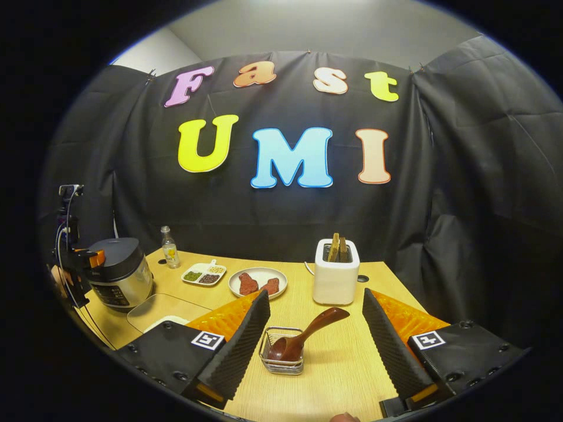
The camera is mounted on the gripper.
the white toaster seen at 336,275 camera range - 44 cm
farther from viewpoint the small bottle seen at 167,246 vs the wooden spoon seen at 307,335 - the small bottle
camera-to-divided dish seen at 203,275 distance - 64 cm
